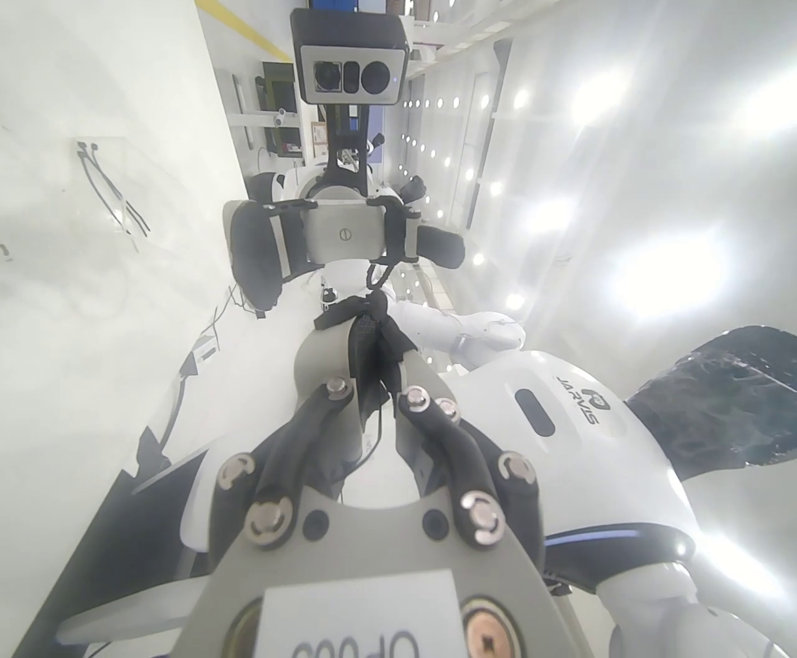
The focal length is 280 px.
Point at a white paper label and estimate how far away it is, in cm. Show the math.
Location: (408, 615)
Edge pixels: (261, 614), (459, 614)
Size in the image = 459 - 261 = 198 px
Physical size ~ 3.2 cm
Depth = focal length * physical size / size in the image = 280 * 3.2 / 198 = 4.5 cm
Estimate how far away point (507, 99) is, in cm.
489.0
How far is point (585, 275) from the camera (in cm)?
375.9
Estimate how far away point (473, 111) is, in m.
5.535
